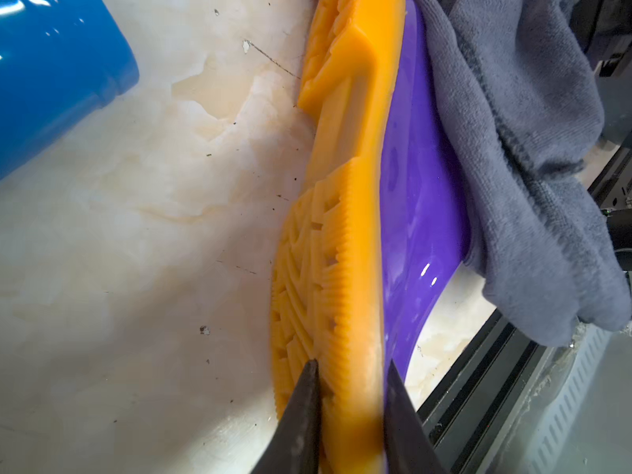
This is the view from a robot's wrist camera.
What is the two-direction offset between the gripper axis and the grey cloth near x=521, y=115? 11.2 cm to the right, 7.2 cm up
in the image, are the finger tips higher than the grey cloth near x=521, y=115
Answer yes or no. no
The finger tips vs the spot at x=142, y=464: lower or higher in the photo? higher
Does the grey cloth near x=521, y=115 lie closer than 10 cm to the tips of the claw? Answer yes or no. no
